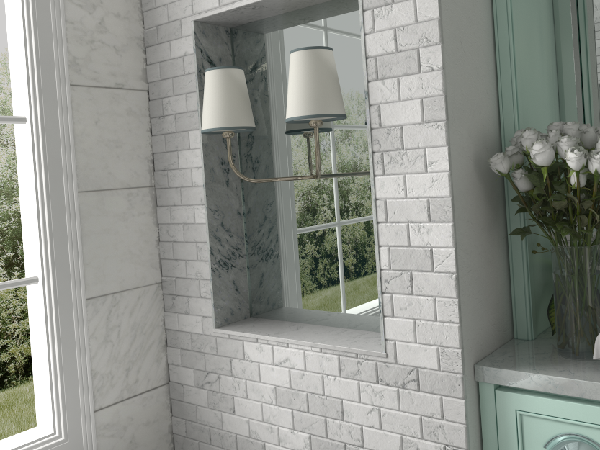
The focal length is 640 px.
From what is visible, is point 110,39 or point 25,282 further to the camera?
point 110,39

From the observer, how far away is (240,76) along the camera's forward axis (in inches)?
80.6

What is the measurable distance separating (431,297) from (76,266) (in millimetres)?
1185

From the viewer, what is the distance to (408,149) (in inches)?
68.3

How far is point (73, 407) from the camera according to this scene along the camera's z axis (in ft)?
7.11

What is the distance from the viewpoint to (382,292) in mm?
1838

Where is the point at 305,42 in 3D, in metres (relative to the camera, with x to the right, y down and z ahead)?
(0.02, -0.62, 2.13)

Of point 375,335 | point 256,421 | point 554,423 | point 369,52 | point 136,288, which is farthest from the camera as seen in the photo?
point 136,288

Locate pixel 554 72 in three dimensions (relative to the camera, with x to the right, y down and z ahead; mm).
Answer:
(889, -532, 2189)

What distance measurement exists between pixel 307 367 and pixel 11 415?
20.8 feet

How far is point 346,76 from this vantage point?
204 centimetres

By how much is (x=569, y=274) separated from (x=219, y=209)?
118 cm

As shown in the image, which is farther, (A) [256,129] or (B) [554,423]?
(A) [256,129]

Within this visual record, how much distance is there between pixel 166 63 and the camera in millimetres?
2308

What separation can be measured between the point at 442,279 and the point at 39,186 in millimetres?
1297

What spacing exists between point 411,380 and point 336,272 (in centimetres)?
48

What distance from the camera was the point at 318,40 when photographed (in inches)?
82.6

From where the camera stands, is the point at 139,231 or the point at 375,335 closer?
the point at 375,335

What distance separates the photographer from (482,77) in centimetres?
184

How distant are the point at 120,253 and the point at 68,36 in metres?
0.78

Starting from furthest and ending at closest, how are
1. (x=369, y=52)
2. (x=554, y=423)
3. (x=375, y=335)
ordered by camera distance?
(x=375, y=335)
(x=369, y=52)
(x=554, y=423)

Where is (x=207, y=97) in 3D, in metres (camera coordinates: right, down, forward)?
(-0.30, -0.41, 2.04)

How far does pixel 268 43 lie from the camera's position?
2.23m
